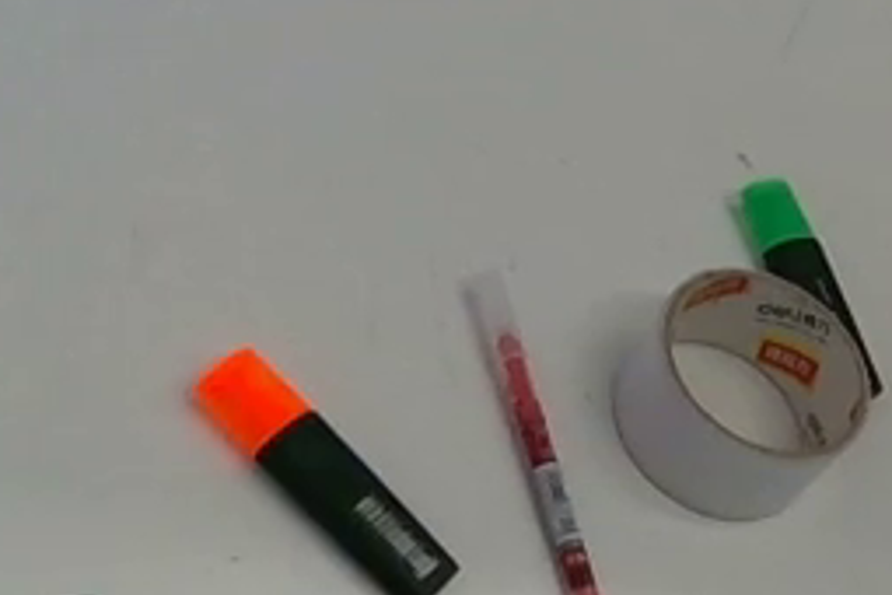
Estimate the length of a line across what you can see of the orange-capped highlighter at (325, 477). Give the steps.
Actual size: about 10.5 cm
Edge pixels: (214, 366), (436, 589)
Apparent size = sqrt((436 - 214)^2 + (589 - 366)^2) = 315 px
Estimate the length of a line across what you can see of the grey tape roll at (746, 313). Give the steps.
Actual size: about 9.6 cm
Edge pixels: (650, 479), (823, 306)
Apparent size = sqrt((823 - 650)^2 + (479 - 306)^2) = 245 px
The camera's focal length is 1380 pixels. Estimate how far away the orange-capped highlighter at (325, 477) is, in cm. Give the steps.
Depth = focal length * actual size / apparent size = 1380 * 10.5 / 315 = 46.0 cm
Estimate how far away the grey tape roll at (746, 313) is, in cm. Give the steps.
Depth = focal length * actual size / apparent size = 1380 * 9.6 / 245 = 54.1 cm
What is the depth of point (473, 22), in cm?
60.2
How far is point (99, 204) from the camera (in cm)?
49.0
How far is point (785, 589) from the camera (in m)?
0.51
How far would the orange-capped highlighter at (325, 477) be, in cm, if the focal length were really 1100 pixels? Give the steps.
Depth = focal length * actual size / apparent size = 1100 * 10.5 / 315 = 36.7 cm
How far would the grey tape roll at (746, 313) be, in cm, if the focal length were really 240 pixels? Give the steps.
Depth = focal length * actual size / apparent size = 240 * 9.6 / 245 = 9.4 cm
